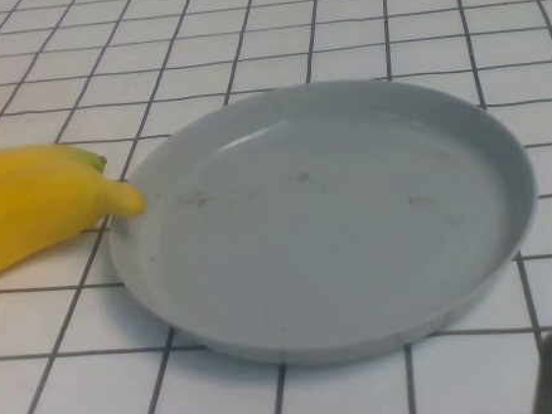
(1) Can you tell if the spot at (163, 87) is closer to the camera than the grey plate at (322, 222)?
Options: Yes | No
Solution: No
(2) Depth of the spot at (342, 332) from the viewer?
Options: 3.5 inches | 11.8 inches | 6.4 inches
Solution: 11.8 inches
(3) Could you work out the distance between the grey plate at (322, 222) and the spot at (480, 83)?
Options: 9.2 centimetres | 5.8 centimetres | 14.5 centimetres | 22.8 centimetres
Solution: 14.5 centimetres
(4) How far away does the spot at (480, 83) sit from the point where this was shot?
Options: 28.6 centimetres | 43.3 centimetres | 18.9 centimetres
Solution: 43.3 centimetres
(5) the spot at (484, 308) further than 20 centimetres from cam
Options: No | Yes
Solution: Yes
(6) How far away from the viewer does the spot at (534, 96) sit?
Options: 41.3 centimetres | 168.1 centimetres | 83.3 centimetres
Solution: 41.3 centimetres
